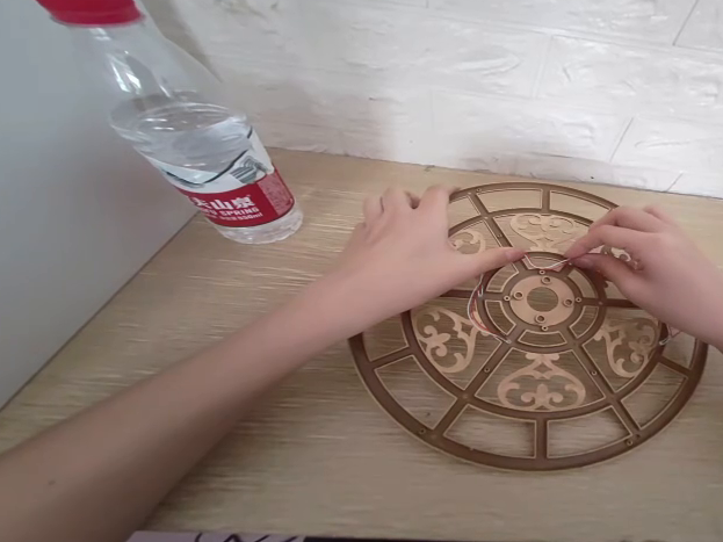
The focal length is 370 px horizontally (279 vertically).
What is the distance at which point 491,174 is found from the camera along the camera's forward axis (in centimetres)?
40.3

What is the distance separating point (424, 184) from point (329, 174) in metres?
0.107

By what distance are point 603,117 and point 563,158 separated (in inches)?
2.99

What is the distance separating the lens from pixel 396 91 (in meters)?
0.346

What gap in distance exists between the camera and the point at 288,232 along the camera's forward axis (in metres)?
0.379

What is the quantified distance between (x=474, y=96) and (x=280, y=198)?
21.3cm

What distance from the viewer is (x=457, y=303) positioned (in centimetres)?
25.7

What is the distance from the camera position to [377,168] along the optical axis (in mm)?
441

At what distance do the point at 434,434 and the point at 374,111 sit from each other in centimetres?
37.1

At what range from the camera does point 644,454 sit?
201mm

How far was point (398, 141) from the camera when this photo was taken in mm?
407

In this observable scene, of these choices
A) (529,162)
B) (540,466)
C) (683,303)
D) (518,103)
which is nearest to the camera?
(683,303)

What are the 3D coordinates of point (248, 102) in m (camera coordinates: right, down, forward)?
(-0.112, -0.233, 0.433)

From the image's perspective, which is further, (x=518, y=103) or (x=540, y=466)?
(x=518, y=103)

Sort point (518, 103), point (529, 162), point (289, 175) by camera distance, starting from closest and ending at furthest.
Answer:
point (518, 103) < point (529, 162) < point (289, 175)

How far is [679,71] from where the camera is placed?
217mm

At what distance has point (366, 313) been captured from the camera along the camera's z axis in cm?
20.8

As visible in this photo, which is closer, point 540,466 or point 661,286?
point 661,286

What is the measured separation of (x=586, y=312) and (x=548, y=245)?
7.4 centimetres

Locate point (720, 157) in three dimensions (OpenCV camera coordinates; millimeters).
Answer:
(371, -159, 273)

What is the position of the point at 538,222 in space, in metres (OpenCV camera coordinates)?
(0.133, -0.049, 0.265)

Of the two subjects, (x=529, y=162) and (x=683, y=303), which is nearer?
(x=683, y=303)

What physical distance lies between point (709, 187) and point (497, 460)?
0.430 meters
